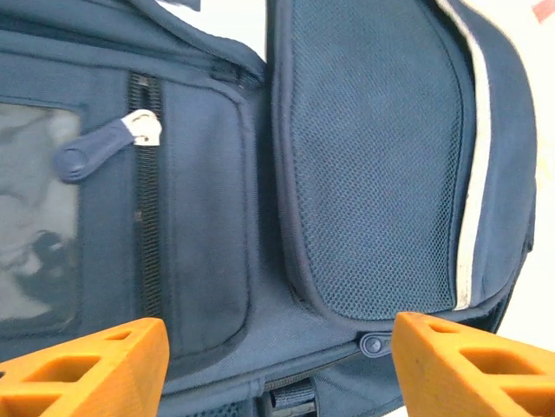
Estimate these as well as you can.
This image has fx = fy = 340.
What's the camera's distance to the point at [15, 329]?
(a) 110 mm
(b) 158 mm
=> a
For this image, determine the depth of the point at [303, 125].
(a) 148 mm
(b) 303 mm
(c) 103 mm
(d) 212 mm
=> a
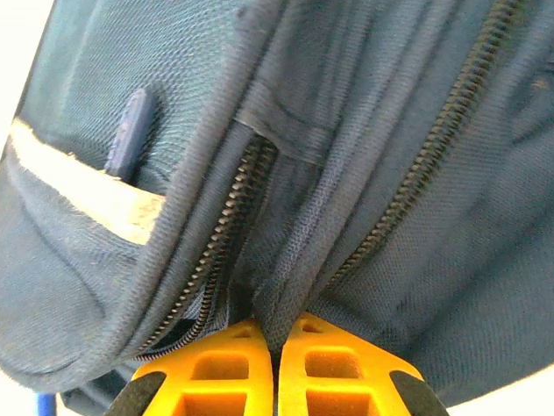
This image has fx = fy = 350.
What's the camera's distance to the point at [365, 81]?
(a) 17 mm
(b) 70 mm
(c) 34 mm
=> b
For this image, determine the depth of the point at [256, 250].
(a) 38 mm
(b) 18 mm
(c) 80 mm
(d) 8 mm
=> c
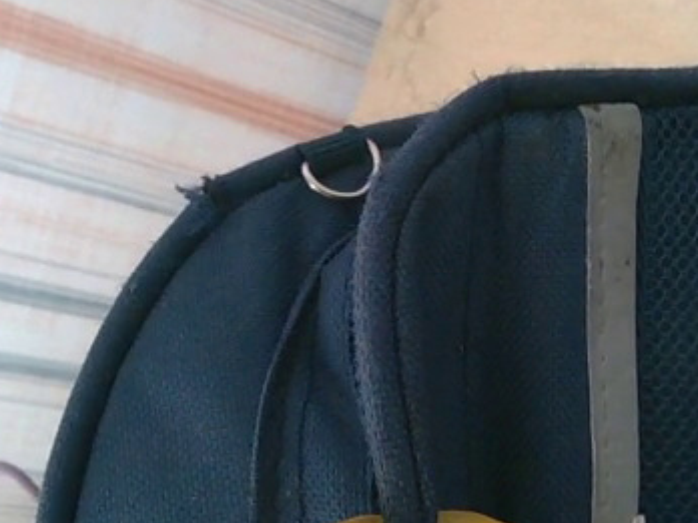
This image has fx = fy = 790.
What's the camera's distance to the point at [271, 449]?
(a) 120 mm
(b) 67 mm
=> a
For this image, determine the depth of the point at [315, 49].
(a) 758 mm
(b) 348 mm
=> a
